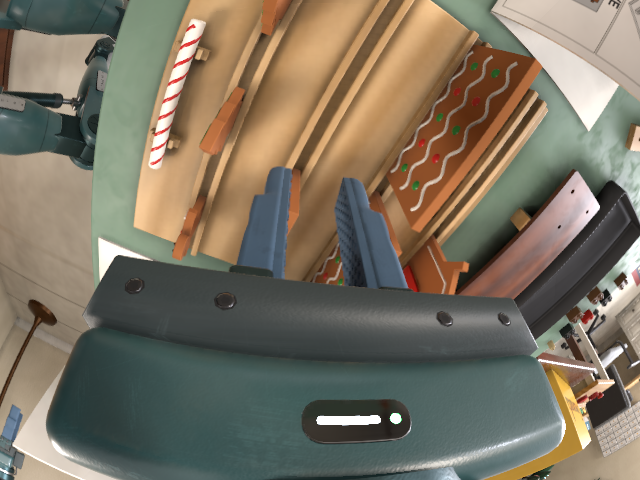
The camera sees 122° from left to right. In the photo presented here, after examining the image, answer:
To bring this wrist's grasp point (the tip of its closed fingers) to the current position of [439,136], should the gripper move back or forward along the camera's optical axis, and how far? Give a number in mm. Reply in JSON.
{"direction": "forward", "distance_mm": 47}

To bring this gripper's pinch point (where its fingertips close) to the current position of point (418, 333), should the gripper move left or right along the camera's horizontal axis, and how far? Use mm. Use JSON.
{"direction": "right", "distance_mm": 25}

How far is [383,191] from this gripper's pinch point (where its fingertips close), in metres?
0.137

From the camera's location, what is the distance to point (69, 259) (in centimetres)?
126.8

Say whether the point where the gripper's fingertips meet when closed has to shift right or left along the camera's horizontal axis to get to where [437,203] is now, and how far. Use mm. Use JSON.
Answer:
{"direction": "right", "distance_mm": 79}

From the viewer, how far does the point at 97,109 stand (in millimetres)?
507

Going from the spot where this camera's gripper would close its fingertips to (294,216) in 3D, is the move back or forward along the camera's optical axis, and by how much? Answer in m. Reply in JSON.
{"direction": "forward", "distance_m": 0.057}

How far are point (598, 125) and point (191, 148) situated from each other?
0.449 metres

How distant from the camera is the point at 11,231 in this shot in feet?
3.667

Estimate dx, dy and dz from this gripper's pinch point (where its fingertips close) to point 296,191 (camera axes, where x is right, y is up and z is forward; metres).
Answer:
(-0.015, 0.012, 0.079)

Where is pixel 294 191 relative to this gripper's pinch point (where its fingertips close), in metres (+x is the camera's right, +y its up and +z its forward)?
(-0.016, 0.012, 0.078)

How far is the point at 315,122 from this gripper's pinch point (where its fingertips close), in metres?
0.101

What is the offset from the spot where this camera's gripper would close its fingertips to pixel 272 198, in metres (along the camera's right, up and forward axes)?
(-0.015, -0.009, -0.035)

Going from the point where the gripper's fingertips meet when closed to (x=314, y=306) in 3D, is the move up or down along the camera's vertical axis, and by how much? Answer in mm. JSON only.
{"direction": "down", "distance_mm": 40}

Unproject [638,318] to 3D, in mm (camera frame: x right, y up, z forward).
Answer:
(3307, -815, 1788)

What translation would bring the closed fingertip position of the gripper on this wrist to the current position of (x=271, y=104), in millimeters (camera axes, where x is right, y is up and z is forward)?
(-36, 83, 72)

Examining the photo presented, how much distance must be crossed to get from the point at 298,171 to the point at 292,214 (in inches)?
2.62

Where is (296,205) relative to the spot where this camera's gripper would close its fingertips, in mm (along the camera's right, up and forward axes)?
(-14, -1, 64)

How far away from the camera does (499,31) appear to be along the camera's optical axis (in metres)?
0.186
